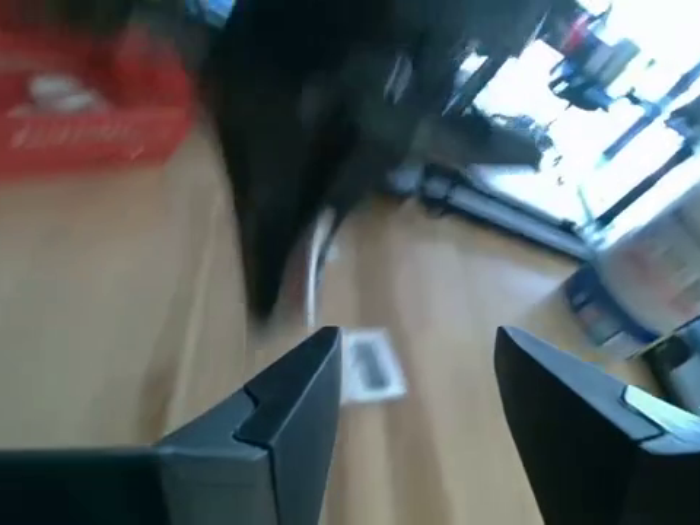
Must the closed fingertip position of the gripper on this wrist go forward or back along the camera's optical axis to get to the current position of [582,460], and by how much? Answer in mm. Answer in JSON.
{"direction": "back", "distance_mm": 40}

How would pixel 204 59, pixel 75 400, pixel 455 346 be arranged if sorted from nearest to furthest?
pixel 204 59 < pixel 75 400 < pixel 455 346

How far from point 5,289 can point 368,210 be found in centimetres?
28.6

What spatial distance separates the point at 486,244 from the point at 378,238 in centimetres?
15.5

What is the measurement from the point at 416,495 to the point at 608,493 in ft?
0.830

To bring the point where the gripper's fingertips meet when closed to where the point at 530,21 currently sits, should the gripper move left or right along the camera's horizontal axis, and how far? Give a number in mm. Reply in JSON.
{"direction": "right", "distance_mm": 28}

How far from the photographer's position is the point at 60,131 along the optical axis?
284 millimetres

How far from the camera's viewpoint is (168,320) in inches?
11.22

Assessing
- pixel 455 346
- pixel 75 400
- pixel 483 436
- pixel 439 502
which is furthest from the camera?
pixel 455 346

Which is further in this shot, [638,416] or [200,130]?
[200,130]

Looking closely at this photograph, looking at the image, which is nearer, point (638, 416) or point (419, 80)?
point (638, 416)

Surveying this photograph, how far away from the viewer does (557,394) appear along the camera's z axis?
0.074m

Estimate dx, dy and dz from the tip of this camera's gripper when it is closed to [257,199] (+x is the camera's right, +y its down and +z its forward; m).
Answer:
(-0.047, -0.039, 0.043)

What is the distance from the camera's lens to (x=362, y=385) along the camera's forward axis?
32.1cm

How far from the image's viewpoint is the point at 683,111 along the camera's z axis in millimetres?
2507

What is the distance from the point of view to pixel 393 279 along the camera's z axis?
40.7 cm

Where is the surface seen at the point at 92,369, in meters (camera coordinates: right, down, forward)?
(-0.130, 0.054, 0.248)

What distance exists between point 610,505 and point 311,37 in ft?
0.441

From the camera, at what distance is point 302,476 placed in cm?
7.3

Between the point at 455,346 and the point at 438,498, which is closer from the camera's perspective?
the point at 438,498

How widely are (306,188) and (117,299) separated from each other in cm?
17.6

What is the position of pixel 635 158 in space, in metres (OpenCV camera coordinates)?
(1.951, -0.715, 3.095)

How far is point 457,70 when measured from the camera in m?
0.157

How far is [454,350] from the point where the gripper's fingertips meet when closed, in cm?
29.3

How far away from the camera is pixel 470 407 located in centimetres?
35.6

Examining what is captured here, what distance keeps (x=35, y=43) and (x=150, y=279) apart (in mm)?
196

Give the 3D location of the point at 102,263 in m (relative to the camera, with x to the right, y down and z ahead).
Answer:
(-0.145, 0.000, 0.289)
